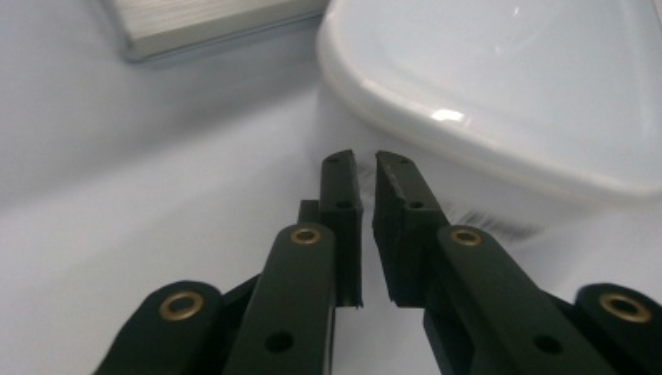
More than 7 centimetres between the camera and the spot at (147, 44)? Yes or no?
yes
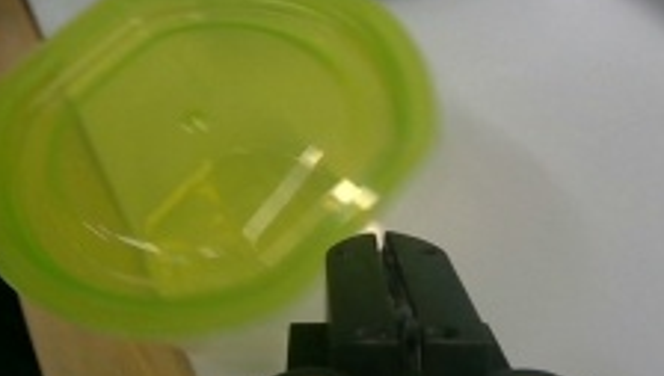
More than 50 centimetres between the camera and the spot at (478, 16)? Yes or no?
no
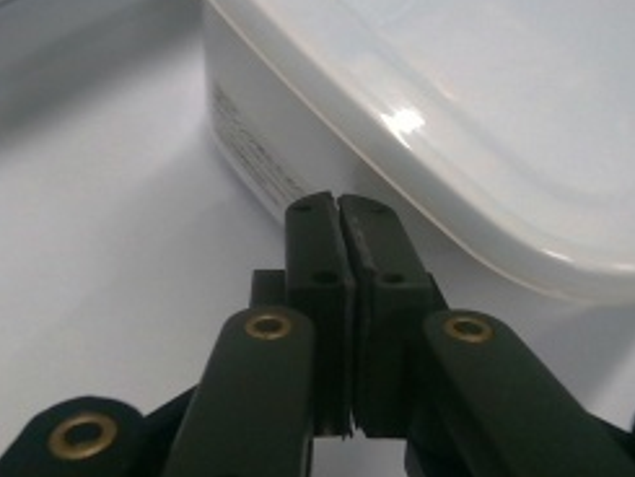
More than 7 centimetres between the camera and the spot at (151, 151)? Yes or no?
yes
